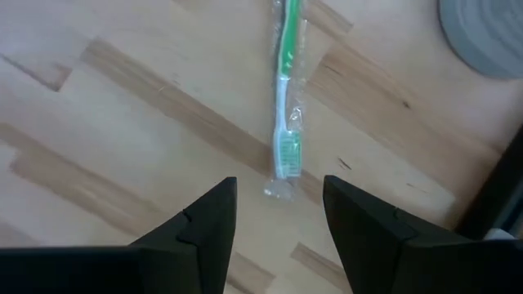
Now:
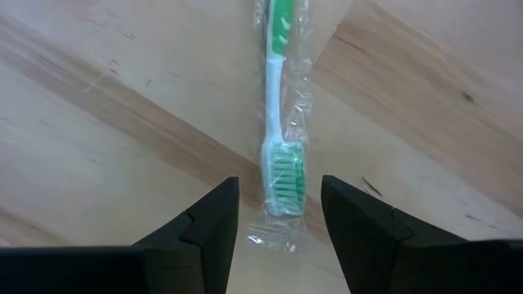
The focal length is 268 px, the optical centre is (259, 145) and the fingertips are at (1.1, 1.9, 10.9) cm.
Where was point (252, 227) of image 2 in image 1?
[266, 184]
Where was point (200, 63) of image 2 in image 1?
[232, 78]
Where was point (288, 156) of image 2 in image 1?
[291, 139]
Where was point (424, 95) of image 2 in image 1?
[378, 103]
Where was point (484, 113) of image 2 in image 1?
[417, 116]
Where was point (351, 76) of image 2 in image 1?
[331, 89]
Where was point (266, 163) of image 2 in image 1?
[276, 143]
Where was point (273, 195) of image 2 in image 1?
[280, 164]
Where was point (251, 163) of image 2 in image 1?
[264, 144]
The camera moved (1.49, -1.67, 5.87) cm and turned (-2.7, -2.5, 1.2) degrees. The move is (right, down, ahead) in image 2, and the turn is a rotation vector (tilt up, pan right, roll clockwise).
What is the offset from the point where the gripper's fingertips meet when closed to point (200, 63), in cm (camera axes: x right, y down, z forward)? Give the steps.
Same point in image 1: (232, 78)
Lens distortion: small
Without the rotation = (232, 78) rotated by (2.7, 2.5, -1.2) degrees = (242, 65)
Disparity in x = 242 - 200 = 42 px
Pixels from centre = 242 - 259 = -17 px
Depth = (focal length * move right - pixels from centre * move ahead) / disparity = (268 * 1.49 - (-17) * 5.87) / 42 = (399.32 - (-99.79)) / 42 = 499.11 / 42 = 11.9 cm
Right of the camera = (x - centre x) * depth / focal length = (200 - 259) * 11.9 / 268 = -2.6 cm
Down from the camera = (y - centre y) * depth / focal length = (63 - 145) * 11.9 / 268 = -3.6 cm
Offset = (right, down, depth) - fingertips = (-2.6, -3.6, 11.9) - (1.1, 1.9, 10.9) = (-3.7, -5.5, 1.0) cm
Between the fingers? no
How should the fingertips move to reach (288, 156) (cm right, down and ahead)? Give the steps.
Same point in image 1: (291, 139)
Lens distortion: small
Without the rotation = (291, 139) rotated by (2.7, 2.5, -1.2) degrees = (303, 125)
Disparity in y = 125 - 156 = -31 px
Pixels from centre = 125 - 145 = -20 px
Depth = (focal length * move down - pixels from centre * move ahead) / disparity = (268 * (-1.67) - (-20) * 5.87) / (-31) = (-447.56 - (-117.4)) / (-31) = -330.16 / (-31) = 10.7 cm
Right of the camera = (x - centre x) * depth / focal length = (288 - 259) * 10.7 / 268 = 1.2 cm
Down from the camera = (y - centre y) * depth / focal length = (156 - 145) * 10.7 / 268 = 0.4 cm
Offset = (right, down, depth) - fingertips = (1.2, 0.4, 10.7) - (1.1, 1.9, 10.9) = (0.1, -1.5, -0.2) cm
Between the fingers? maybe
